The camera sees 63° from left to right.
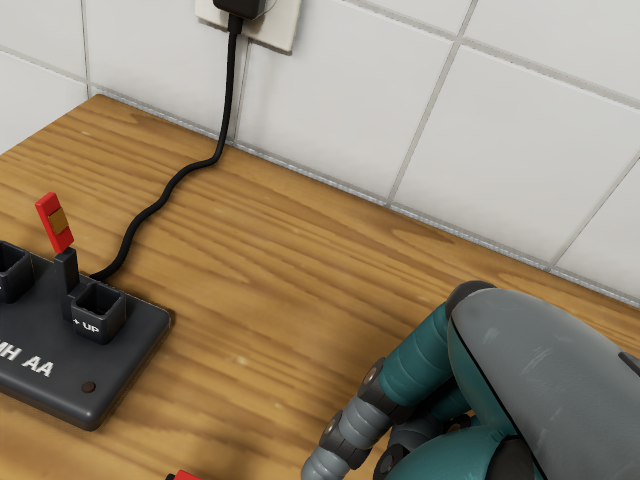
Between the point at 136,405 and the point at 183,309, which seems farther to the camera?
the point at 183,309

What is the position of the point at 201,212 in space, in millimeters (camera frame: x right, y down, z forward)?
(-95, -22, 416)

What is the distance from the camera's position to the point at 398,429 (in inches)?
6.53

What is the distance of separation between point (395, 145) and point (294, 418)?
24.1 centimetres

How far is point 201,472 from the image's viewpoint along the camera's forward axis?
0.275 meters

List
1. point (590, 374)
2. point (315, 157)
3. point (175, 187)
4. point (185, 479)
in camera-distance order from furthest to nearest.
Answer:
1. point (315, 157)
2. point (175, 187)
3. point (185, 479)
4. point (590, 374)

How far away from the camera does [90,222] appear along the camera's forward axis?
38.0 cm

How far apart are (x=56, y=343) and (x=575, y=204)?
388 mm

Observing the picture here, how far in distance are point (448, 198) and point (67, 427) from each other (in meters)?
0.334

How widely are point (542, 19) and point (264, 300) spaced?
269 mm

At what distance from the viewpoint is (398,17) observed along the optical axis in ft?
1.243

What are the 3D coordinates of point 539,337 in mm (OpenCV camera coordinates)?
(44, 20, 105)

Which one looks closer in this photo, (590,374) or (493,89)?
(590,374)

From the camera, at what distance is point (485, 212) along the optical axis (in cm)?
45.3

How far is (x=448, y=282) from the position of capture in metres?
0.426

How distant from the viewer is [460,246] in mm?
463

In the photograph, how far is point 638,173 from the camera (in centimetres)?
39.2

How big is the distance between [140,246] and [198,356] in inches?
3.98

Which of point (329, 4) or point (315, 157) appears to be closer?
point (329, 4)

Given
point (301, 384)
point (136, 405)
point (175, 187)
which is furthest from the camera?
point (175, 187)

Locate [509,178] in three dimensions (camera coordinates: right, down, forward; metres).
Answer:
(0.155, -0.050, 0.427)

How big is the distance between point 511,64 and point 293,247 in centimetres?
21.0

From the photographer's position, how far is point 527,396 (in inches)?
3.69
